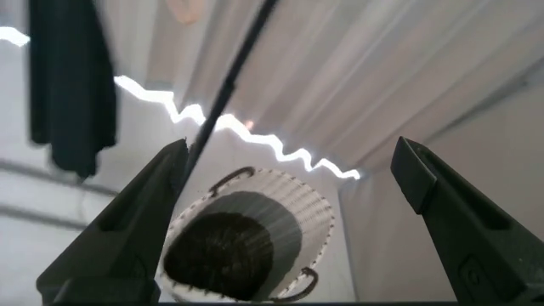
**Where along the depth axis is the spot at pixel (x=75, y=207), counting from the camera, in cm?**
The spot at pixel (x=75, y=207) sits about 91.4 cm away.

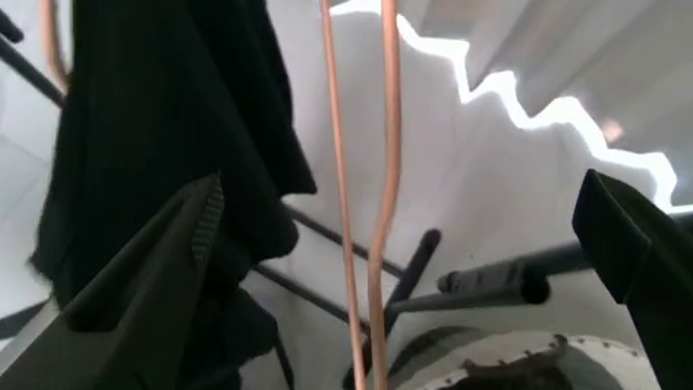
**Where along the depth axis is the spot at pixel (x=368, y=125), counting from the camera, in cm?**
The spot at pixel (x=368, y=125) sits about 115.5 cm away.

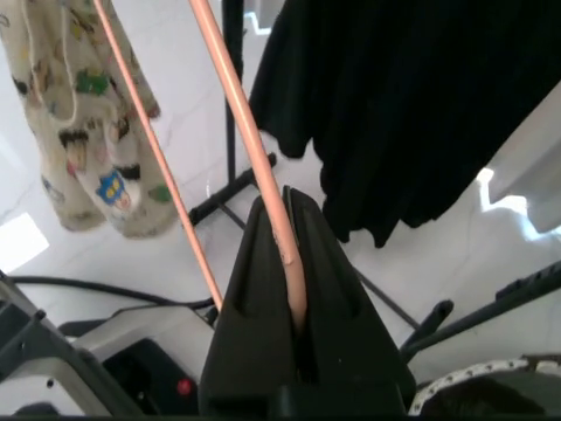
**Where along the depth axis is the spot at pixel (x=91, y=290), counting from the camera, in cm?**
The spot at pixel (x=91, y=290) sits about 103.0 cm away.

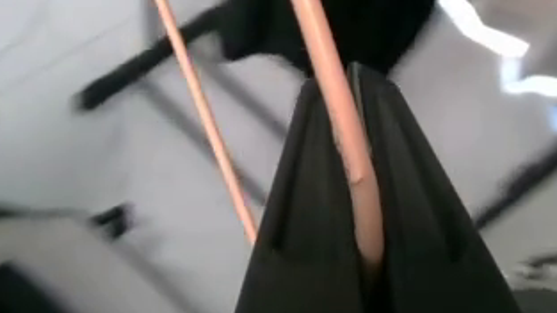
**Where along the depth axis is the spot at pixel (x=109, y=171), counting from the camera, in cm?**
The spot at pixel (x=109, y=171) sits about 114.7 cm away.

